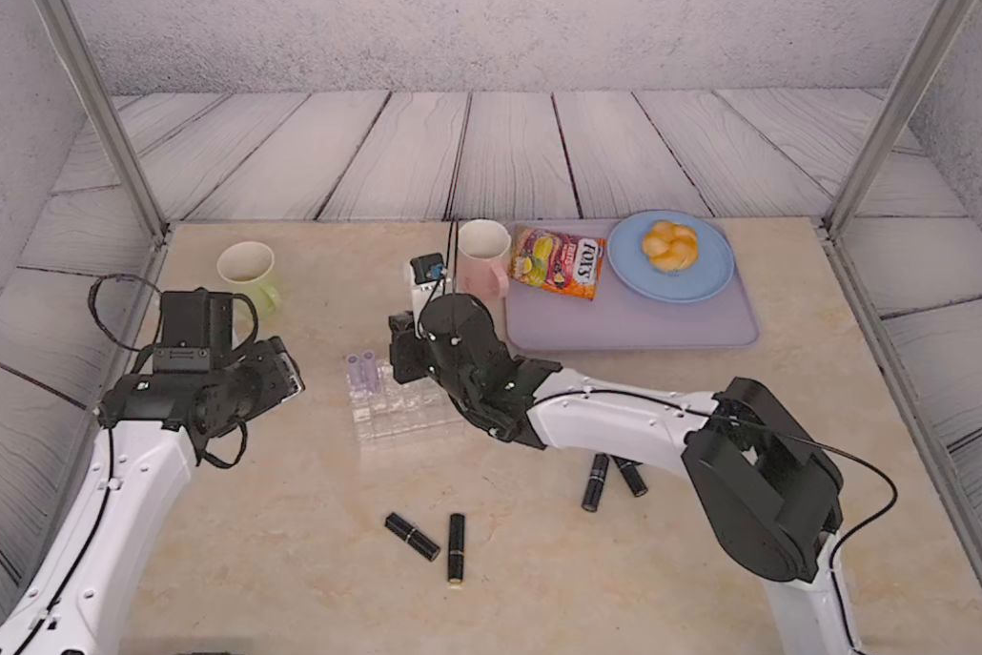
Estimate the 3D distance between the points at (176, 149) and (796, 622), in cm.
104.2
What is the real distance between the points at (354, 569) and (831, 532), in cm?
53.5
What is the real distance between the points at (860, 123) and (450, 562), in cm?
89.6
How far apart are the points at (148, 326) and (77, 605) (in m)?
0.733
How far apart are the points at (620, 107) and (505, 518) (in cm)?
62.0
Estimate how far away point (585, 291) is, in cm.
111.2
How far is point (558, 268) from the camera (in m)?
1.131
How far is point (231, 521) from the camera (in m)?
0.903
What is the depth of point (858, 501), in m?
0.916
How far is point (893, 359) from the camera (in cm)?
111.1
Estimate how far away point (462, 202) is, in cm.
124.3
